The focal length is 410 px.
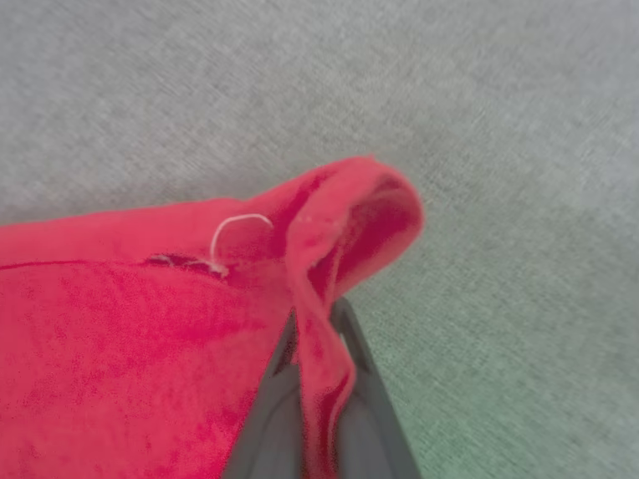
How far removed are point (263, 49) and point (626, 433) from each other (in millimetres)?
177

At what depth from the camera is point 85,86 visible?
0.470 feet

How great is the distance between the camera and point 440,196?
14.0 centimetres

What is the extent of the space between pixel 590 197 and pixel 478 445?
3.54 inches

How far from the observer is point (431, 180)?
140 millimetres

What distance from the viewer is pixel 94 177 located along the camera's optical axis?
141 millimetres

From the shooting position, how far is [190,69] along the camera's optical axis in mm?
143

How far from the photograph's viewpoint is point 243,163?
5.52 inches

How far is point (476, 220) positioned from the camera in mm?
139

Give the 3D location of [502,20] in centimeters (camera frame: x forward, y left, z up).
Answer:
(14.6, -6.5, 7.8)

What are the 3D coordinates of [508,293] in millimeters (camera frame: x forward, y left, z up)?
(137, -62, -18)

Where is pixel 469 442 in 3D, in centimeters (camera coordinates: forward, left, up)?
(13.4, -4.8, -6.5)

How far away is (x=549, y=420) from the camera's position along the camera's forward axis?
13.4 cm

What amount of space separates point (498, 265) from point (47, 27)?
180 mm

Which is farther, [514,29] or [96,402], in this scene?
[514,29]

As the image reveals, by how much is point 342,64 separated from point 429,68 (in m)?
0.03

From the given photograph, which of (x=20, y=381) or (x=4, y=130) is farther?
(x=4, y=130)

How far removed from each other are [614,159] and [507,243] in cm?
4.8

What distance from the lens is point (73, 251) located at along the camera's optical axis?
4.62 inches
